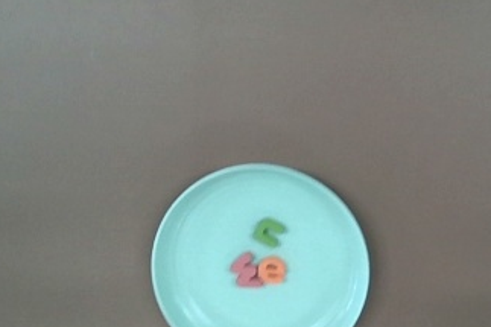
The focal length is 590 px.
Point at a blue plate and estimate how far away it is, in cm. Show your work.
Pixel: (275, 326)
Edge pixels: (152, 269), (368, 269)
Apparent span = 368 - 152 = 216 px
True span: about 19.8 cm
Distance from the camera = focal length * true span / apparent span = 590 * 19.8 / 216 = 54.1 cm
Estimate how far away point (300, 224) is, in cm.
54.2
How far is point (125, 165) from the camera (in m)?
0.545
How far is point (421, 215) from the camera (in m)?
0.542
